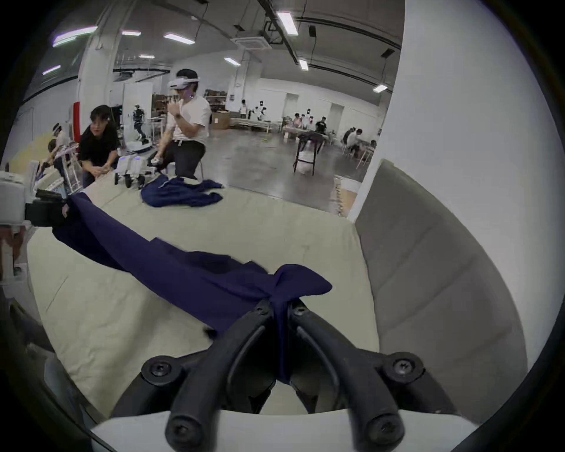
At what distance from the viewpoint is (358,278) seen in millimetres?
566

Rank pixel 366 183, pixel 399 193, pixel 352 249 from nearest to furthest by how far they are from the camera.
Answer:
pixel 399 193 → pixel 352 249 → pixel 366 183

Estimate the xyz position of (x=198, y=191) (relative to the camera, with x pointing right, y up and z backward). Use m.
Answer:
(-0.443, 0.185, -0.800)

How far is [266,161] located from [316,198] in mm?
1619

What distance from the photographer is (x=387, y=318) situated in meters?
0.37

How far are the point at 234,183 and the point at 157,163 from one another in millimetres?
1230

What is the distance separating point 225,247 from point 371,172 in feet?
3.41

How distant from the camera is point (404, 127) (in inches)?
24.72

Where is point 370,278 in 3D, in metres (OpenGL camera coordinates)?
(0.330, -0.195, -0.553)

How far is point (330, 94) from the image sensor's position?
205.96 inches

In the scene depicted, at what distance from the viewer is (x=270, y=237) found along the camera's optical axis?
658 millimetres

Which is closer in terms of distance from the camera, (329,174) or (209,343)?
(209,343)

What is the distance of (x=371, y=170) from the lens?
1031mm

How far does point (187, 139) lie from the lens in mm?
1125

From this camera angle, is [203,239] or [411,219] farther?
[203,239]

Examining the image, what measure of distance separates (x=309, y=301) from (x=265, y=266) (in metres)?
0.18

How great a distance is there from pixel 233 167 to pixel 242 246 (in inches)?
97.40

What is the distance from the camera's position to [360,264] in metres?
0.63

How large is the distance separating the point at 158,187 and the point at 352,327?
1.04 meters

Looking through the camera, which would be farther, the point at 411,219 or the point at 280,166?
the point at 280,166

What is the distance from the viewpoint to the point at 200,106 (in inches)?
39.67

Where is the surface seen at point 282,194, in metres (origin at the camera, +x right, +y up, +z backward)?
(0.001, 0.415, -2.156)

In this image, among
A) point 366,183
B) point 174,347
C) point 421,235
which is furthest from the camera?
point 366,183
